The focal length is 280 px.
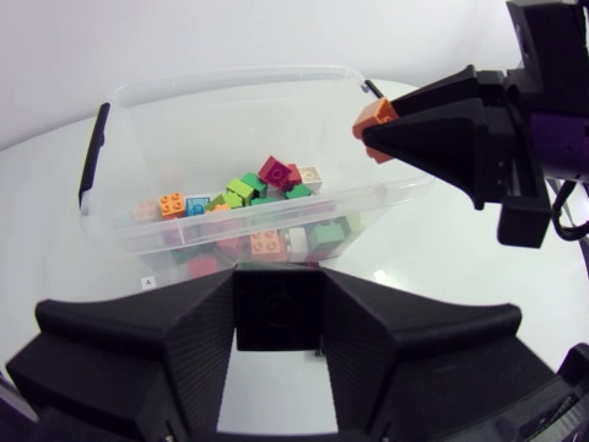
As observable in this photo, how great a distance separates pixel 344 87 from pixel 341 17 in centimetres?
34.1

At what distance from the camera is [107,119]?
19.0 centimetres

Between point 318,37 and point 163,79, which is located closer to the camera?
point 163,79

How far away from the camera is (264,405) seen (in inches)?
9.89

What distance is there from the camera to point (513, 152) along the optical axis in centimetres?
8.8

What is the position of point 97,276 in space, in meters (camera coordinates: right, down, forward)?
(-0.248, 0.077, 0.285)

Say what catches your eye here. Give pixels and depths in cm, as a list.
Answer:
- black brick (280, 306): 10.0 cm
- container (228, 90): 26.0 cm

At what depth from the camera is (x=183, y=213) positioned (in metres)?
0.332

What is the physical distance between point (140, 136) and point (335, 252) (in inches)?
10.38

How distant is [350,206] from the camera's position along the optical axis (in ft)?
0.623

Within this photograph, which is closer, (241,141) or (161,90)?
(161,90)

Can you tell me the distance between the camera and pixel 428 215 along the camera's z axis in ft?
1.404

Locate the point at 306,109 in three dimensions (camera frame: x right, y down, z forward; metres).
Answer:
(0.015, -0.132, 0.314)

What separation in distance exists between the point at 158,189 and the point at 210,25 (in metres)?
0.331

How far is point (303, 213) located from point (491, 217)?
1.568ft

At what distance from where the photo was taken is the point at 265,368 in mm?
274

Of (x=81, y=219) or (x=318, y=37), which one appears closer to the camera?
(x=81, y=219)

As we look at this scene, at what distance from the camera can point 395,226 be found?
40.4 centimetres
